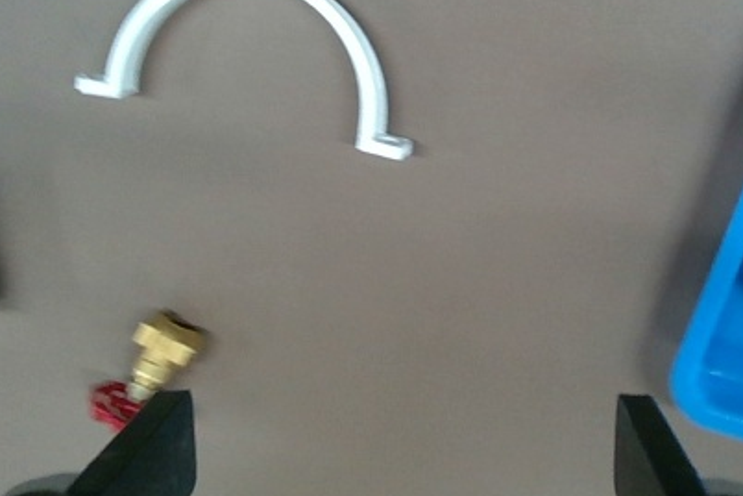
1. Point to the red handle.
(115, 404)
